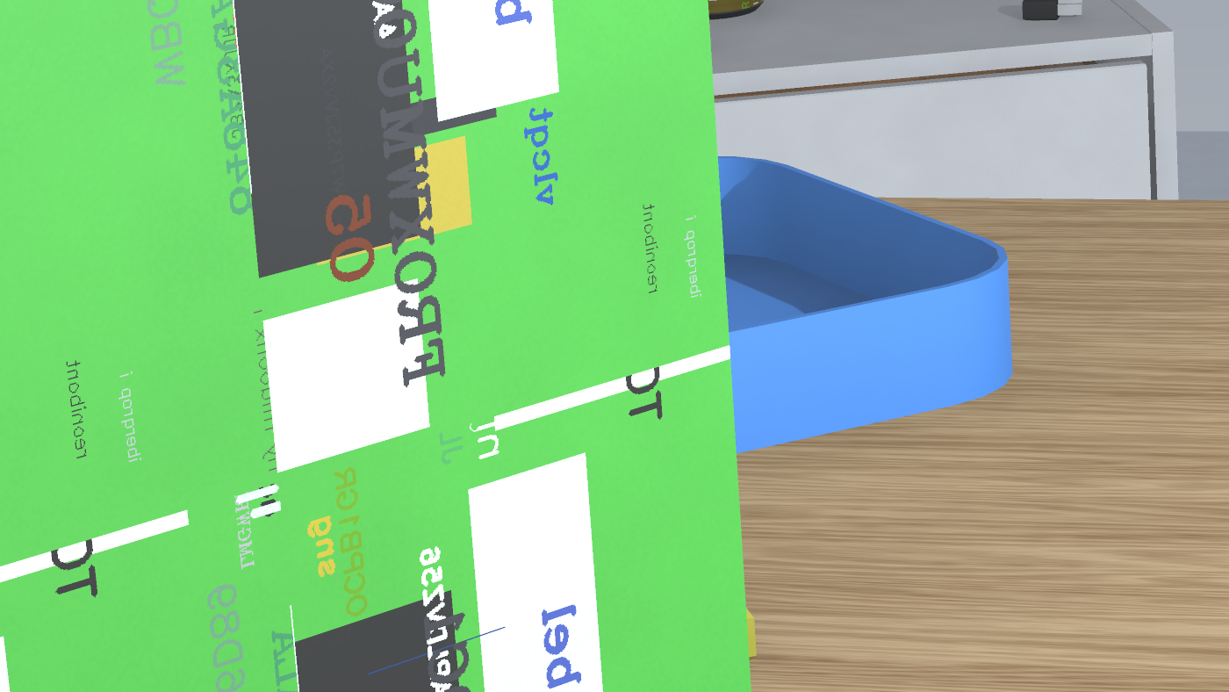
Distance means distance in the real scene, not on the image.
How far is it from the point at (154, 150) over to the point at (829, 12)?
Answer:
201.5 centimetres
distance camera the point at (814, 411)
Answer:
119.2 centimetres
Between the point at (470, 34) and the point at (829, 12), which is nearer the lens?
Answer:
the point at (470, 34)
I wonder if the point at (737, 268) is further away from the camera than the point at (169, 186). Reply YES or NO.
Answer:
YES
